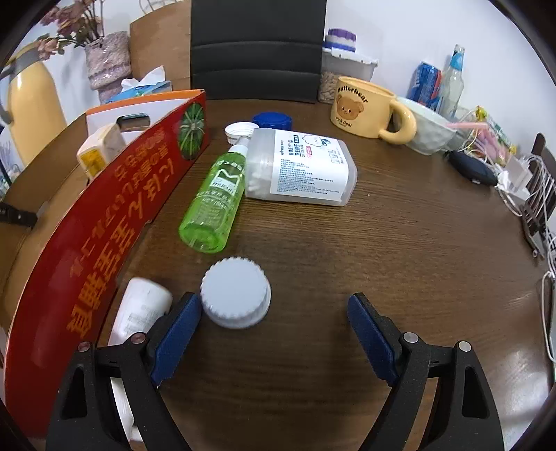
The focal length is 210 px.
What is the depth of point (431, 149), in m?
0.252
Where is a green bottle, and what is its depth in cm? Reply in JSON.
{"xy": [205, 226], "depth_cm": 12.2}
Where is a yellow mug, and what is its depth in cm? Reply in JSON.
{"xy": [364, 107], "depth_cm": 23.7}
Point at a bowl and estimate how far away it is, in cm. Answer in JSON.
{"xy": [433, 135], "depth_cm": 22.6}
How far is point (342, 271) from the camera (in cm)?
13.7
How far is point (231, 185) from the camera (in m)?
0.144
